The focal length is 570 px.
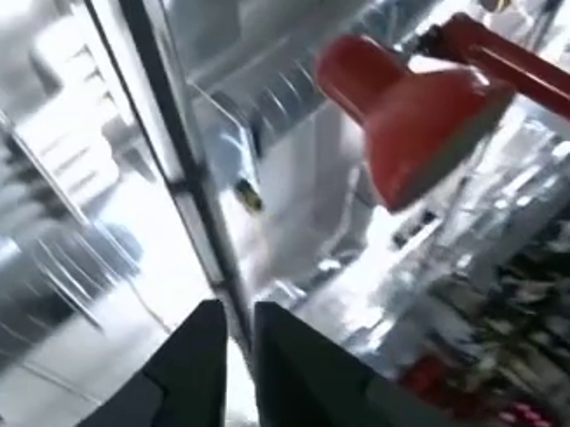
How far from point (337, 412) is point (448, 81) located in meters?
0.381

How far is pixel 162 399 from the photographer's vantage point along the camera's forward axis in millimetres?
65

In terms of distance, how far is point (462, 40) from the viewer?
1.558ft

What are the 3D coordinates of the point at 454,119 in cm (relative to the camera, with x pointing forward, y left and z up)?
(40.2, -11.0, 6.2)

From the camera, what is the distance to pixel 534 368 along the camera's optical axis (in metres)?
4.318

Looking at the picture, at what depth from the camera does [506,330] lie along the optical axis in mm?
4384

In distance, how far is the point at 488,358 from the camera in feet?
14.433

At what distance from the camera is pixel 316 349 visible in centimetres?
8.4

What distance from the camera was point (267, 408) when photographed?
0.312ft

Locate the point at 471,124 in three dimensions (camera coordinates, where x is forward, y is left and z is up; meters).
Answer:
(0.406, -0.122, 0.059)

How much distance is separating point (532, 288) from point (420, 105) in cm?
430.7

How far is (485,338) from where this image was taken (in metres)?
4.385

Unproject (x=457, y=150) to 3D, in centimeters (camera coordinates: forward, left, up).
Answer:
(42.5, -11.9, 4.4)

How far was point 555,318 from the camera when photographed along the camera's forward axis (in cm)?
436.1
